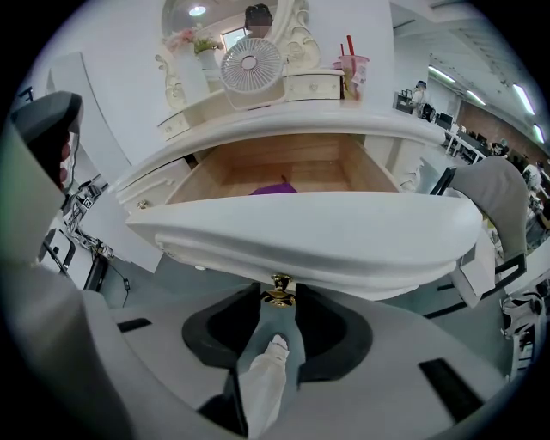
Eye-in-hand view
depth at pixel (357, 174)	20.1 cm
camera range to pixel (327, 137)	25.4 cm
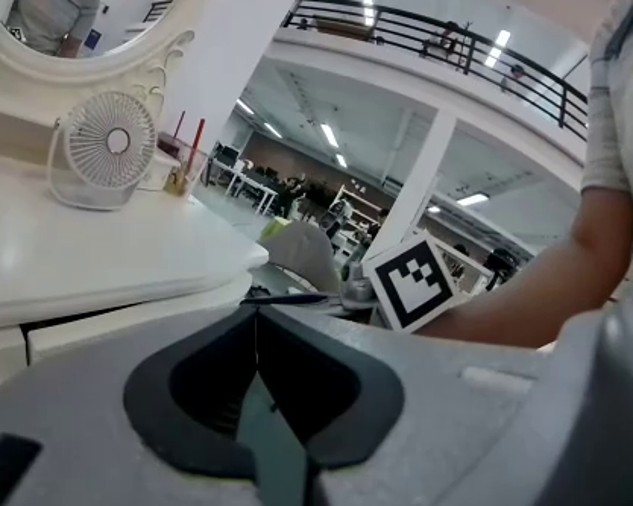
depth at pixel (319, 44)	223.6 cm
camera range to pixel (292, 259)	125.7 cm
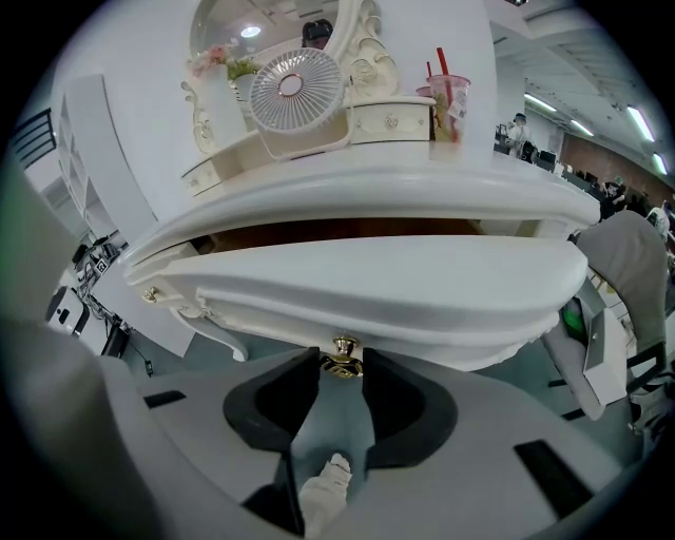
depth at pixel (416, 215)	8.8 cm
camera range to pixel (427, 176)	7.1 cm
